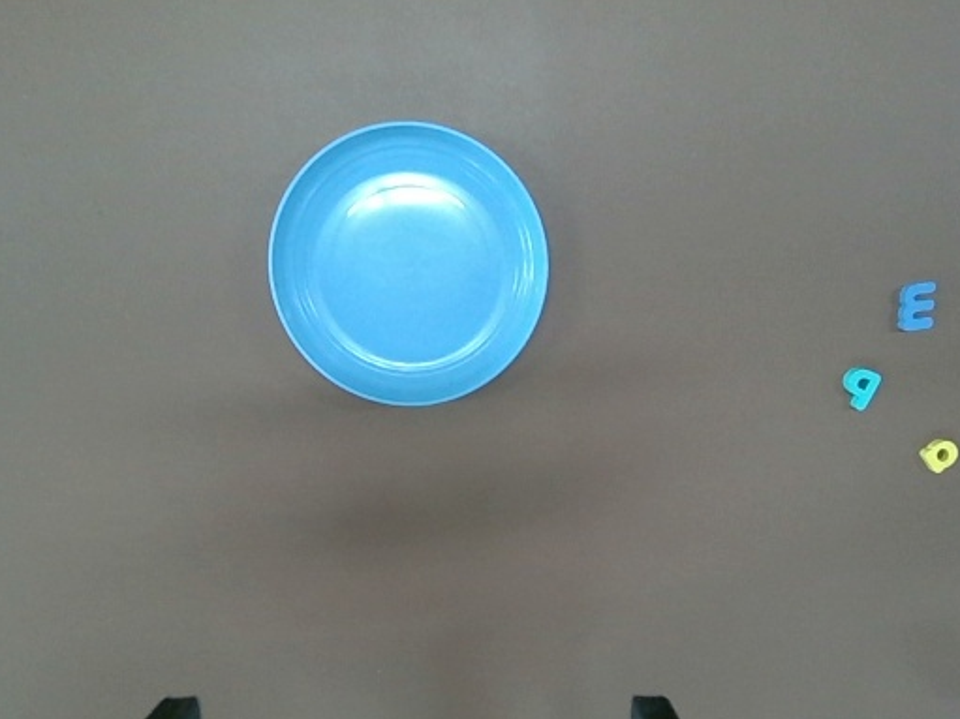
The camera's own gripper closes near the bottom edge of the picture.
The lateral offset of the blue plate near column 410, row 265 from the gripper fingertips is 30 mm to the left.
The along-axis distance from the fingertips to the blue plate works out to 381 mm.
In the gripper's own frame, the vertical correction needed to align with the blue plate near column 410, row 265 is 155 mm up.
